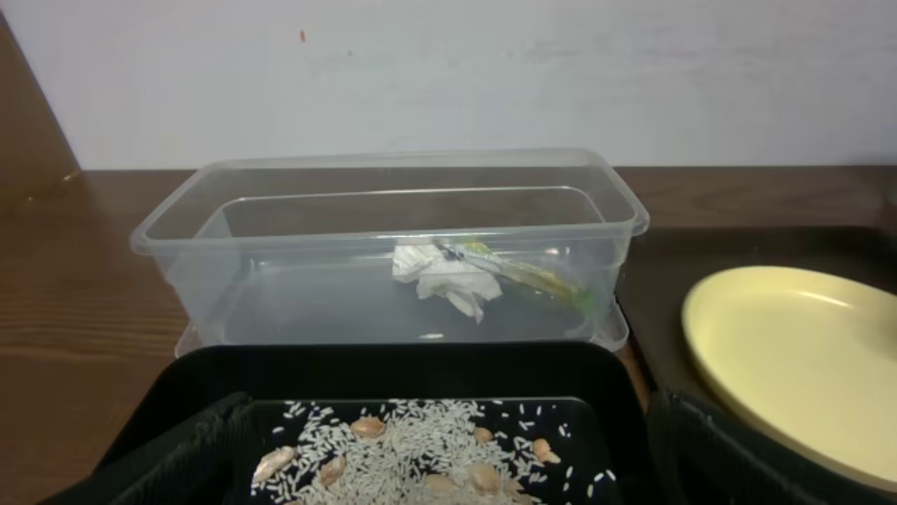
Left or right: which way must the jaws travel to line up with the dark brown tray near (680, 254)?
Right!
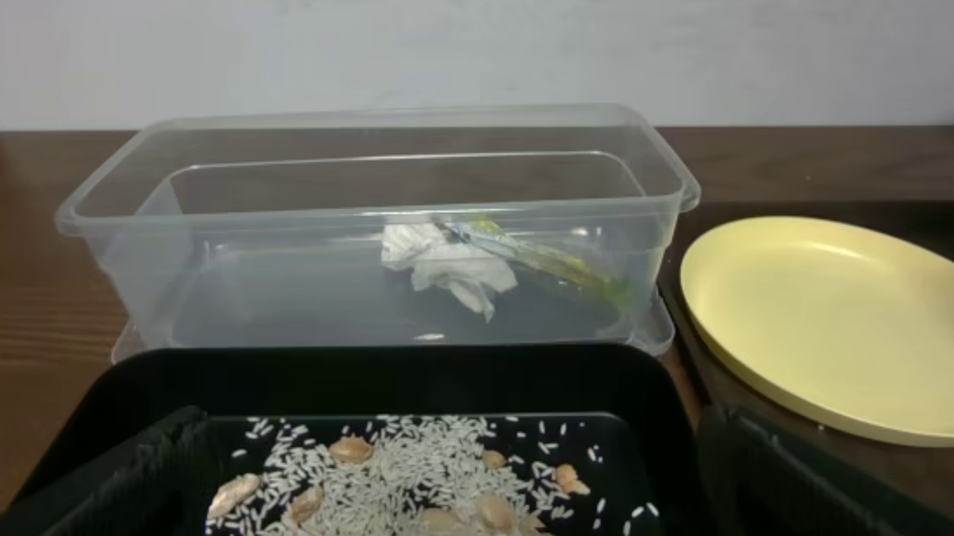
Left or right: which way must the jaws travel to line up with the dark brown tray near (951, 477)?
Right!
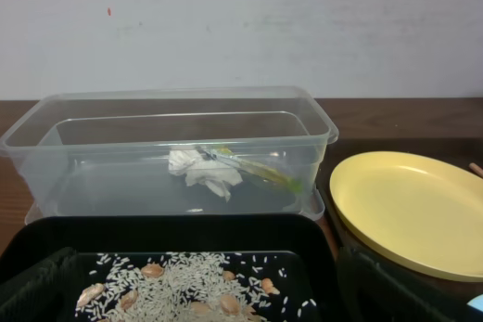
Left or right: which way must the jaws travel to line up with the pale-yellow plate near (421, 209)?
Right!
